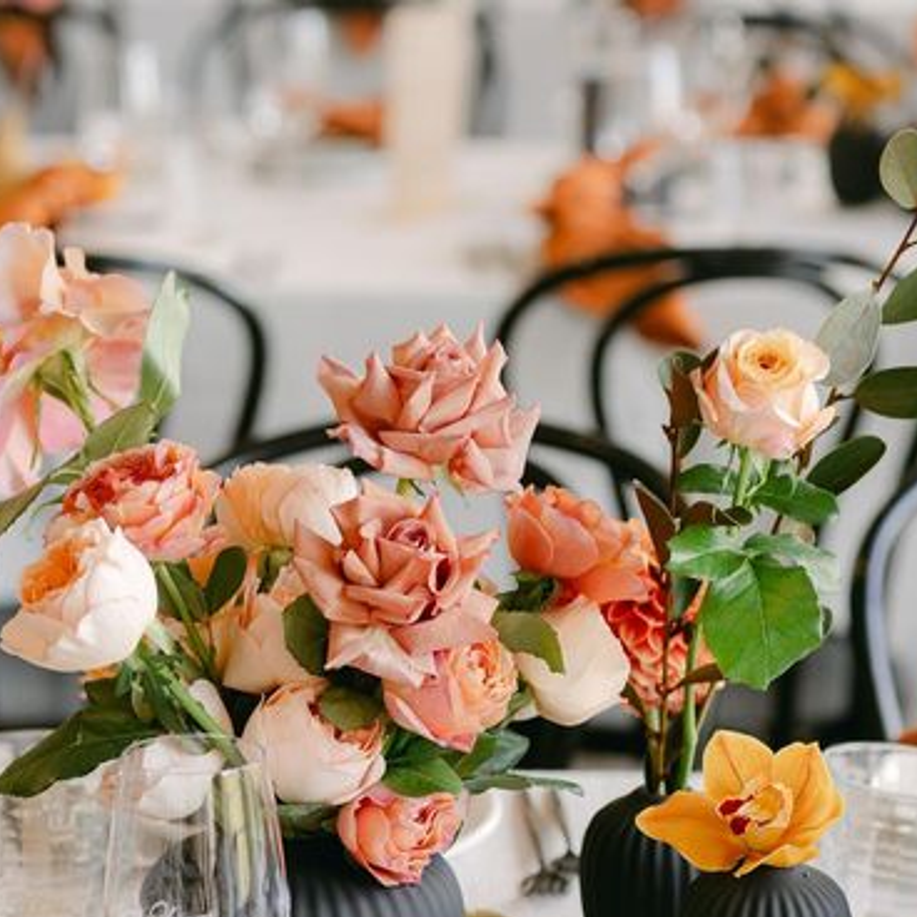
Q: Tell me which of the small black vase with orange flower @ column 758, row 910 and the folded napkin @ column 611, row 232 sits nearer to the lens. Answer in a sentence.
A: Between the folded napkin @ column 611, row 232 and the small black vase with orange flower @ column 758, row 910, the nearer to the camera turns out to be the small black vase with orange flower.
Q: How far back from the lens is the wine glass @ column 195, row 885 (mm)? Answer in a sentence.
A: The distance between the lens and the wine glass @ column 195, row 885 is 1723 mm.
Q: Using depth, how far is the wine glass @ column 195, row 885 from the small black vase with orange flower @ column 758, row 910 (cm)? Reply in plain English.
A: Straight-line distance, the wine glass @ column 195, row 885 to the small black vase with orange flower @ column 758, row 910: 28.8 cm.
